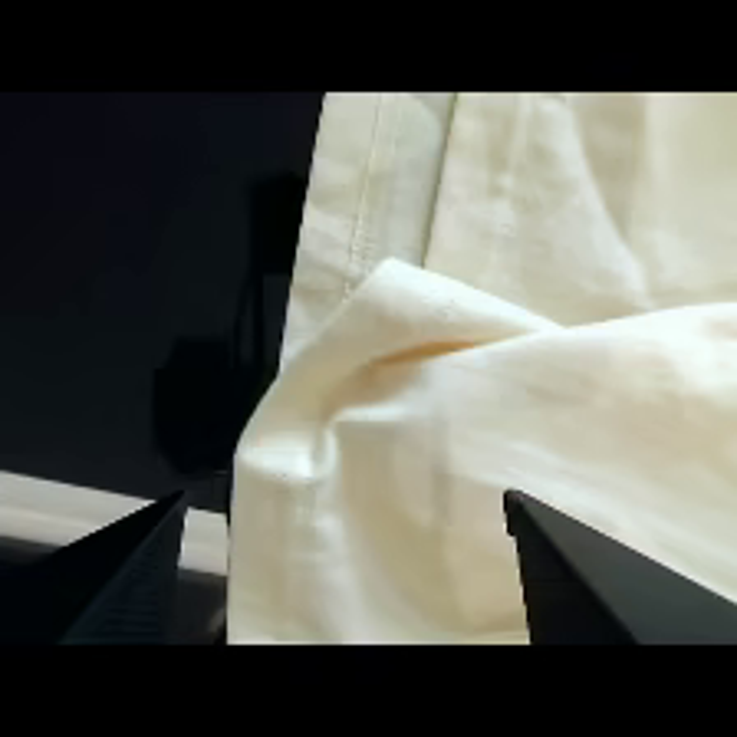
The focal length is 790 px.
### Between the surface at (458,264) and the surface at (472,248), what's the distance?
0.006m.

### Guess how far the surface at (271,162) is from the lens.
0.218m.

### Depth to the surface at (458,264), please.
0.227m.

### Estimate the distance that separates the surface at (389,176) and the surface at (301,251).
0.033m.

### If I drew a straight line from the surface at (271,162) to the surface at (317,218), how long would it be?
0.020m.

